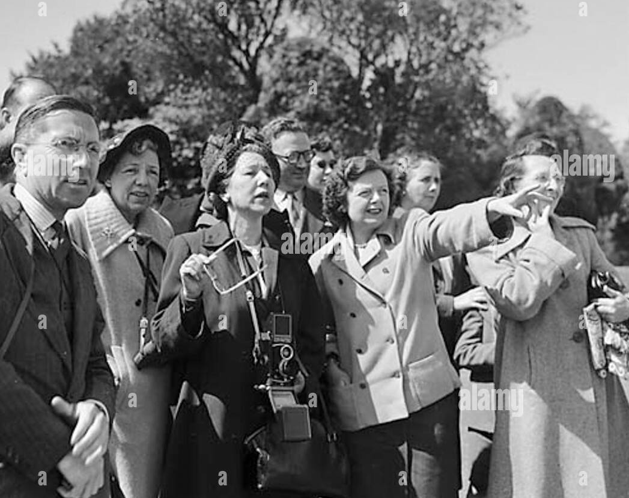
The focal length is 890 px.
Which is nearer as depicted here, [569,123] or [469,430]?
[469,430]

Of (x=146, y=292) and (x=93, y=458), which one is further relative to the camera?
(x=146, y=292)

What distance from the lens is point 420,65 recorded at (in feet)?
75.1

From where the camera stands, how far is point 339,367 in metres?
3.80

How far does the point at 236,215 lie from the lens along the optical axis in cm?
368

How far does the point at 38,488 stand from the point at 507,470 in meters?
2.01

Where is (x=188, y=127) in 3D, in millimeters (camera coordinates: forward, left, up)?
(21504, 3051, 2926)

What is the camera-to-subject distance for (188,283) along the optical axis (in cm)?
323

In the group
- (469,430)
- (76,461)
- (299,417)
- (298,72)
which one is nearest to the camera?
(76,461)

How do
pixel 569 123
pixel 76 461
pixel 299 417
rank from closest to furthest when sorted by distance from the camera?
pixel 76 461, pixel 299 417, pixel 569 123

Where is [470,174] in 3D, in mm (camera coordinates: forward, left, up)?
(23267, -4076, 1957)

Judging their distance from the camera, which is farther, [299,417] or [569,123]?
[569,123]

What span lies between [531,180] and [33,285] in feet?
7.23

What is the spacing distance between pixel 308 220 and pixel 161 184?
3.76ft

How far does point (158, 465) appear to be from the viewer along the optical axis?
358 cm

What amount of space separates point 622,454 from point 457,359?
0.88m

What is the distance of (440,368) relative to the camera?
3793 millimetres

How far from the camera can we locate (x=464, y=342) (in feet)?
14.1

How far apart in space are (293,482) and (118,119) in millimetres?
21095

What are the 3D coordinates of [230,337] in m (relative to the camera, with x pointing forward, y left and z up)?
(3.43, 0.33, -0.34)

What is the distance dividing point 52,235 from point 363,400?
155 centimetres

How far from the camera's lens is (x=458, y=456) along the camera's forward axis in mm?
3771

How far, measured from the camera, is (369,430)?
12.2ft
